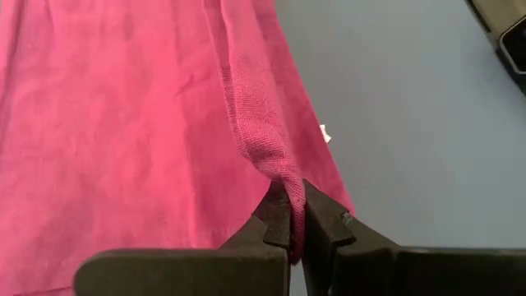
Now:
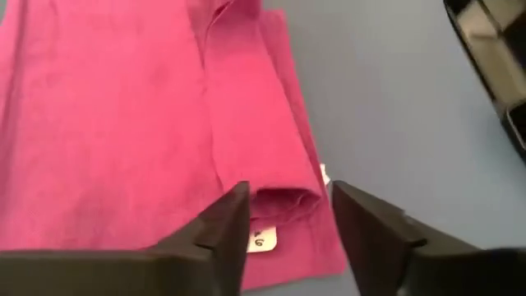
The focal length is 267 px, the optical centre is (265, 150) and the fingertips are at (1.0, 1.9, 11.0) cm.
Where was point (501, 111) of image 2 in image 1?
[495, 41]
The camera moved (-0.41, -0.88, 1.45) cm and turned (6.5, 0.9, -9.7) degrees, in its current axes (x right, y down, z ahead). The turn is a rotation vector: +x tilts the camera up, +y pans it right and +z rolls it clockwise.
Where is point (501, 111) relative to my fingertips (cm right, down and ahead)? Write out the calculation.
In image 1: (495, 41)
Lens distortion: small
With the camera's turn undone = (495, 41) rotated by (-6.5, -0.9, 9.7) degrees = (493, 114)
Parallax in x = 493 − 501 = -8 px, too small to triangulate
Estimated depth ≈ 24.8 cm
Right of the camera ≈ 22.3 cm
Down from the camera ≈ -3.7 cm
From the fingertips = (right, down, depth) − fingertips = (22.3, -3.7, 24.8) − (1.0, 1.9, 11.0) = (21.3, -5.6, 13.8) cm
Between the fingers? no
